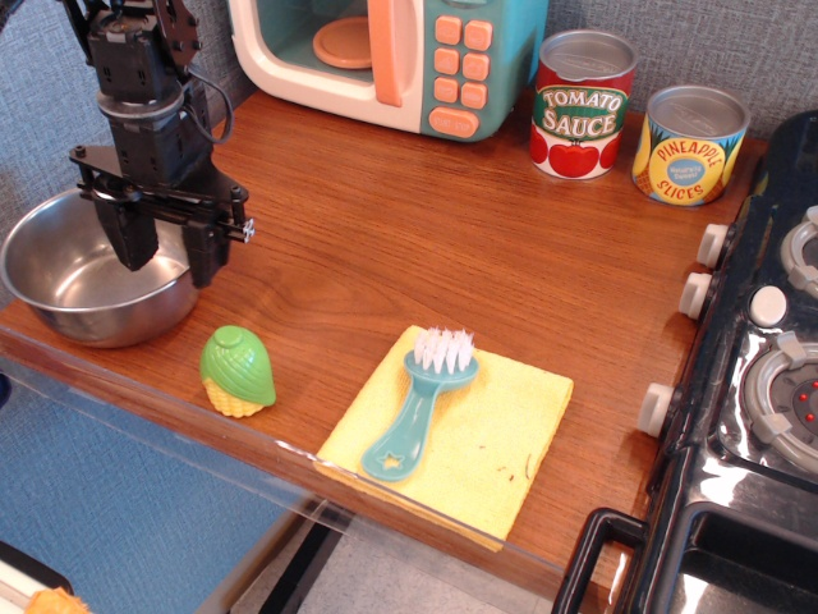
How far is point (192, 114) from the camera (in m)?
0.398
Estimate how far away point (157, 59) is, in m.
0.356
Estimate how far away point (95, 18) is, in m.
0.362
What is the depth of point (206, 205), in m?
0.405
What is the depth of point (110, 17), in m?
0.357
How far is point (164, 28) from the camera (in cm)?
34.1
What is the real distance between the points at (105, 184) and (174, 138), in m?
0.057
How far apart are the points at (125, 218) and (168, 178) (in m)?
0.051
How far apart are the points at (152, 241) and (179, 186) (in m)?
0.073
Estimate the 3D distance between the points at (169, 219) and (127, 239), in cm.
3.3
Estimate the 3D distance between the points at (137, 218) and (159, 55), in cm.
11.2
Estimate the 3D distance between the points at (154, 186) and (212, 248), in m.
0.043
